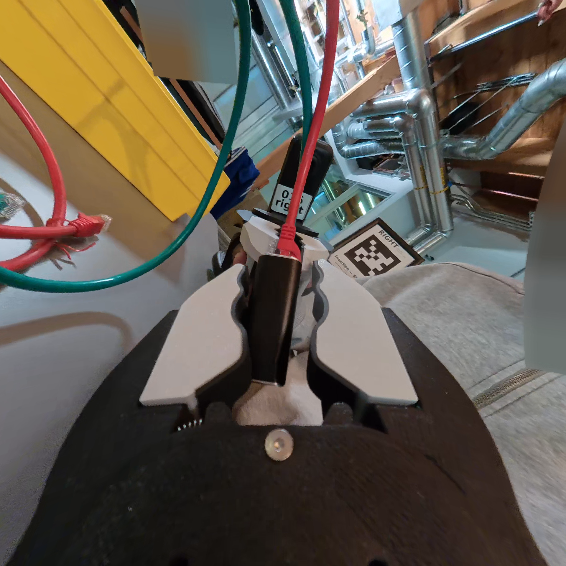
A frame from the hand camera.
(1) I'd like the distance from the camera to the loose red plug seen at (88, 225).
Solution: Approximately 15.8 cm
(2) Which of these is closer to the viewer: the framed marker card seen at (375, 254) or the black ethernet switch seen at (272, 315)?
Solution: The black ethernet switch
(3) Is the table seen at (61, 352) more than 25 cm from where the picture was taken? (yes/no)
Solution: No
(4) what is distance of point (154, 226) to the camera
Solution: Approximately 28.1 cm
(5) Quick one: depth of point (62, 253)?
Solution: Approximately 14.5 cm
